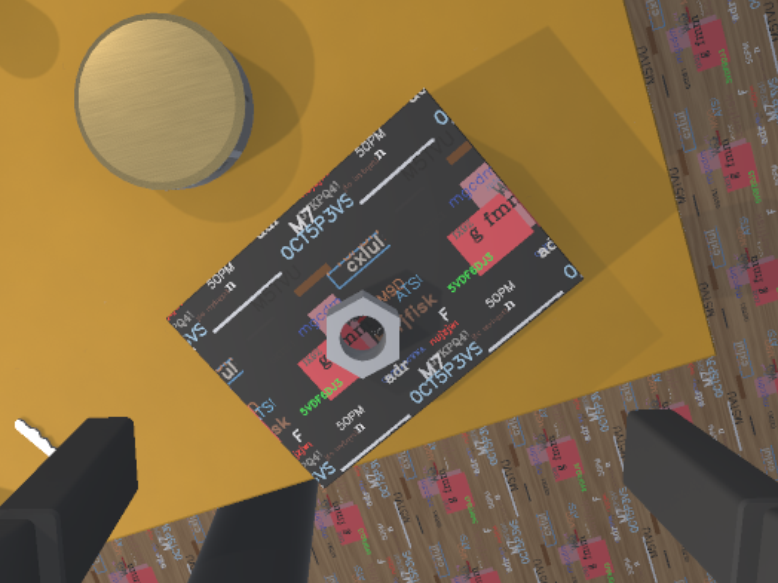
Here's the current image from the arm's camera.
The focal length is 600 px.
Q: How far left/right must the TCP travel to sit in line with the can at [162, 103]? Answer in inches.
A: 3.6 left
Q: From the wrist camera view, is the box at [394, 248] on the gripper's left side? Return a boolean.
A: false
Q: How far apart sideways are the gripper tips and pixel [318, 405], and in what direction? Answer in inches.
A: 0.6 left
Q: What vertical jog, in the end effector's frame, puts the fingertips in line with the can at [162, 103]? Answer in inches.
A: 3.6 up
